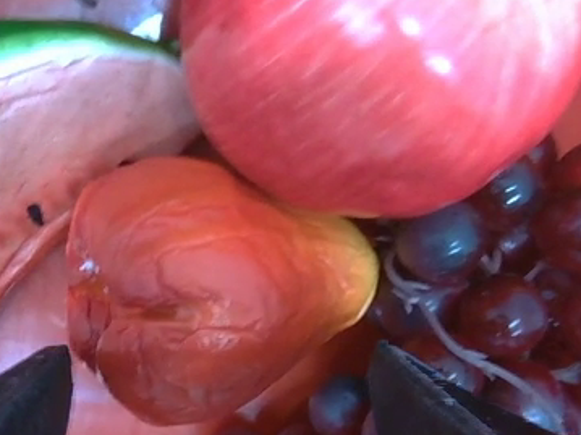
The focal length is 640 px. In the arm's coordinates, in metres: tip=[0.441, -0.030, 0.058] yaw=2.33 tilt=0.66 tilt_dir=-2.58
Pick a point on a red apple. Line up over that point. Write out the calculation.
Red apple: at (389, 31)
Spot straight below the gripper: (219, 359)
Gap right in the picture ≈ 0.022 m
Gap up in the picture ≈ 0.068 m
Picture right, in the arm's axes = (cos(yaw), sin(yaw)) = (cos(2.33), sin(2.33)) = (-0.688, 0.725)
Picture up, in the arm's axes = (-sin(yaw), cos(yaw)) = (-0.725, -0.688)
Move = gap right · picture right + gap up · picture up = 0.022 · (-0.688, 0.725) + 0.068 · (-0.725, -0.688) = (-0.064, -0.031) m
Goal = tip + move = (0.441, -0.030) + (-0.064, -0.031) = (0.377, -0.061) m
Length of the move = √((-0.064)² + (-0.031)²) = 0.071 m
Lined up before the move (within 0.02 m)? 0.071 ≥ 0.02, so no
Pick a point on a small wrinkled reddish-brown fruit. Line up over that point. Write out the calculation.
Small wrinkled reddish-brown fruit: at (195, 290)
Spot straight below the gripper: (219, 359)
Gap right in the picture ≈ -0.008 m
Gap up in the picture ≈ 0.023 m
Picture right, in the arm's axes = (cos(yaw), sin(yaw)) = (cos(2.33), sin(2.33)) = (-0.688, 0.725)
Picture up, in the arm's axes = (-sin(yaw), cos(yaw)) = (-0.725, -0.688)
Move = gap right · picture right + gap up · picture up = -0.008 · (-0.688, 0.725) + 0.023 · (-0.725, -0.688) = (-0.011, -0.022) m
Goal = tip + move = (0.441, -0.030) + (-0.011, -0.022) = (0.430, -0.052) m
Length of the move = √((-0.011)² + (-0.022)²) = 0.025 m
Lined up before the move (within 0.02 m)? 0.025 ≥ 0.02, so no
